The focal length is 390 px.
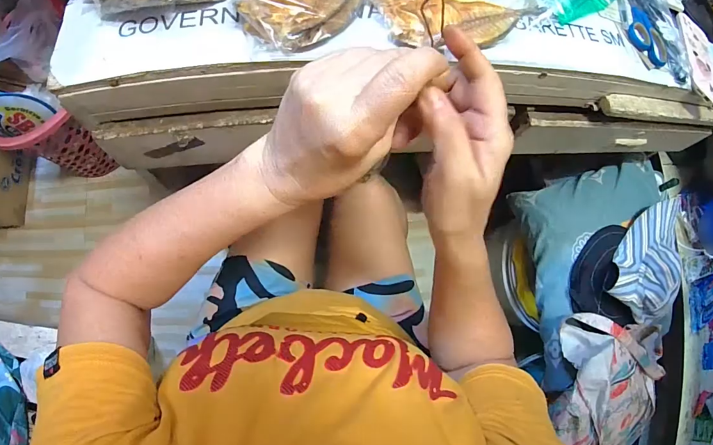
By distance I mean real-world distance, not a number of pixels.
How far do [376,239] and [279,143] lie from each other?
360 millimetres

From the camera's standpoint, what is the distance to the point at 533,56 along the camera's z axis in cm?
33.7

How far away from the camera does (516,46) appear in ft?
1.094

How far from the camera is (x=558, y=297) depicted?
1.989 ft

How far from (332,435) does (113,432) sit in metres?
0.135

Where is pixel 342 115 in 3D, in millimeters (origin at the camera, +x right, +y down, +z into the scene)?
(-6, -51, 182)

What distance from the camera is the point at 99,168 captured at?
894mm

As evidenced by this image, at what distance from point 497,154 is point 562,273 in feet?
1.617

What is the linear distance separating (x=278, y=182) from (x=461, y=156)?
0.111 metres

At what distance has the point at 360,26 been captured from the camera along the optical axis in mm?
313

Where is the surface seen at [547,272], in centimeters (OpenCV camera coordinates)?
(33.6, 9.1, 62.6)

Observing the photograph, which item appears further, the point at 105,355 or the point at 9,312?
the point at 9,312

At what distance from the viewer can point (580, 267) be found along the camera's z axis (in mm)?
597

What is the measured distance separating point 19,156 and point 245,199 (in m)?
1.111

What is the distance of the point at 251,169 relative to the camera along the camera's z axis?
0.792 feet

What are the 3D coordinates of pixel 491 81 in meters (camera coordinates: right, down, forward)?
(0.083, -0.082, 0.215)

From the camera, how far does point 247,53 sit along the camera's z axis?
0.289 metres

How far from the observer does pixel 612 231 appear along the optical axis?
1.981 feet

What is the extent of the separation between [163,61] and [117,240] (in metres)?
0.156
